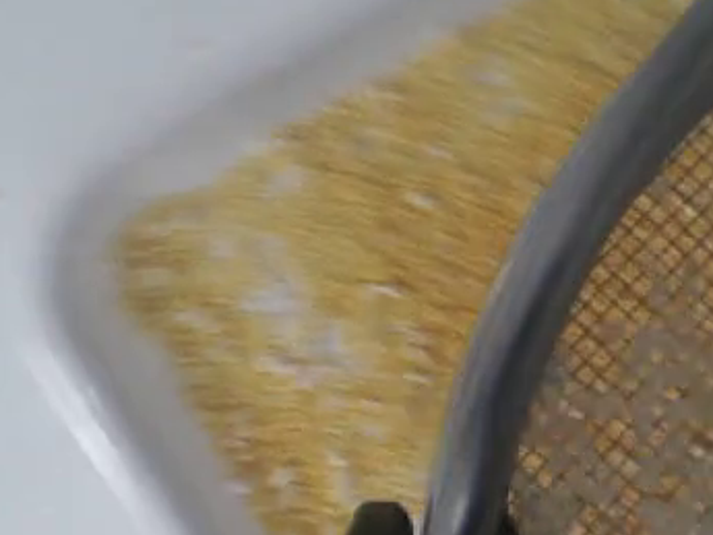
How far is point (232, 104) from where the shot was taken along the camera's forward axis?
19.6 centimetres

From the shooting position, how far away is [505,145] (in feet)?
0.656

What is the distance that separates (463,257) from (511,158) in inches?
0.86

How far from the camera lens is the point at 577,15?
20.2 centimetres

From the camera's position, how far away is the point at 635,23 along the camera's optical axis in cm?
20.2

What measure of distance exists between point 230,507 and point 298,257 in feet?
0.164

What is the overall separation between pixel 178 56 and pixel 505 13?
6.4cm

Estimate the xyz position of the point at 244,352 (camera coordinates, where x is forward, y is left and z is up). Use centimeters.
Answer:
(19.7, 2.1, -1.6)

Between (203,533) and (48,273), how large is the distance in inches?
2.24

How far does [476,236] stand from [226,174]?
5.0cm

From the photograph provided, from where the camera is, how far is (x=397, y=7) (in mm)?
199

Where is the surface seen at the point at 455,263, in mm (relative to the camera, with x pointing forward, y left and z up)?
(199, -20, 1)

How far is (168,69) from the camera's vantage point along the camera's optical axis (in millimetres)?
199

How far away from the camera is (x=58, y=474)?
0.198 meters

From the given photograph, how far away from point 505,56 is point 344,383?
7.2cm

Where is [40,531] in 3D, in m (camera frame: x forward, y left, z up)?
(0.198, 0.060, -0.051)

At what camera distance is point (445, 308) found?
19.8cm

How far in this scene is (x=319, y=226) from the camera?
19.8 centimetres
